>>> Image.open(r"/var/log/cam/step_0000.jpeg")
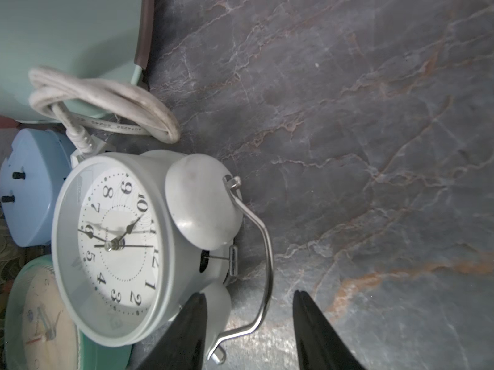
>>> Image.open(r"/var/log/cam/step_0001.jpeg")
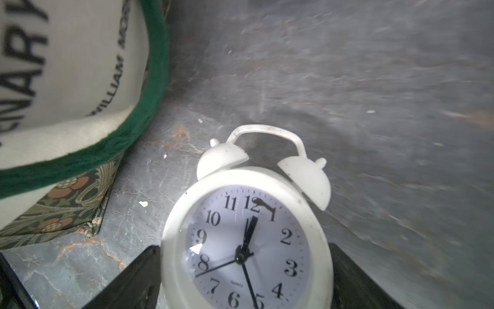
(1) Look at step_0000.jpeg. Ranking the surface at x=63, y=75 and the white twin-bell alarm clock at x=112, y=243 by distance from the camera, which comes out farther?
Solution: The more distant is the white twin-bell alarm clock at x=112, y=243.
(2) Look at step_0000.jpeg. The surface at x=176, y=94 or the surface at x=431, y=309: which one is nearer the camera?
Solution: Closer: the surface at x=431, y=309
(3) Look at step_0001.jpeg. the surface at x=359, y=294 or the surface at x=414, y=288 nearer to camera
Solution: Pretty sure it's the surface at x=359, y=294.
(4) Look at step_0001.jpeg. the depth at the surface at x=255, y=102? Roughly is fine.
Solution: I'd estimate 17 centimetres.
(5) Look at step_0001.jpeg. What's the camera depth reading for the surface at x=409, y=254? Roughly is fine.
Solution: 13 centimetres from the camera.
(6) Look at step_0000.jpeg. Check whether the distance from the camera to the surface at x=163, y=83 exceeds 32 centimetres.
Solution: Nope.
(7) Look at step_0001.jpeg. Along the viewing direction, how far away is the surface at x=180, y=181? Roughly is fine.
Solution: Its depth is about 18 centimetres.
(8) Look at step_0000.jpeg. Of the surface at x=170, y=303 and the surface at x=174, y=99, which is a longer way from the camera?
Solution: The more distant is the surface at x=174, y=99.
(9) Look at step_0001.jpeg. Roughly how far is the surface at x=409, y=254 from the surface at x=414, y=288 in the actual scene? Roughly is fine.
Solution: About 2 centimetres, straight-line.
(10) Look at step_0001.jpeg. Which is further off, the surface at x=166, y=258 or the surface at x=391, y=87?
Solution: The surface at x=391, y=87 lies farther out.
